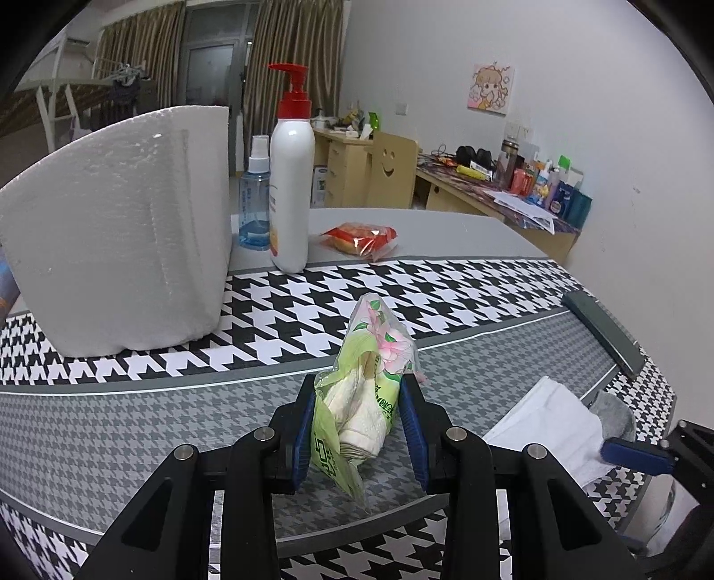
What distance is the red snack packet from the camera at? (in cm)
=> 29.9
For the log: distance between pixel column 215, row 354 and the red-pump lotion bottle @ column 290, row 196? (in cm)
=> 14.1
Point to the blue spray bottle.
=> column 255, row 210
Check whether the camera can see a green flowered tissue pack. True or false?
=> true
